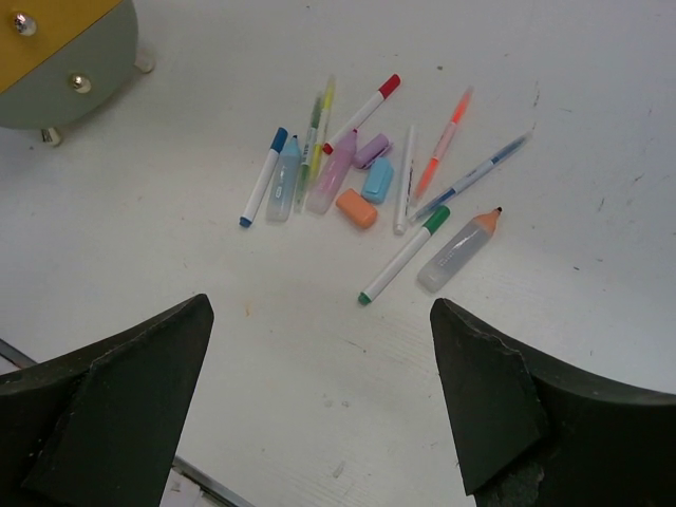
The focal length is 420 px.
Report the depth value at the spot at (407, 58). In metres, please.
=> 0.479 metres
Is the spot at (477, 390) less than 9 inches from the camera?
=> Yep
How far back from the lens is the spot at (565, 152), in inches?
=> 15.9 inches
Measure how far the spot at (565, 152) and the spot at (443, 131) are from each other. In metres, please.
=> 0.121 metres
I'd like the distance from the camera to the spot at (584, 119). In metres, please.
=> 0.412 metres
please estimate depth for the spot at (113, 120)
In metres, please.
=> 0.528 metres
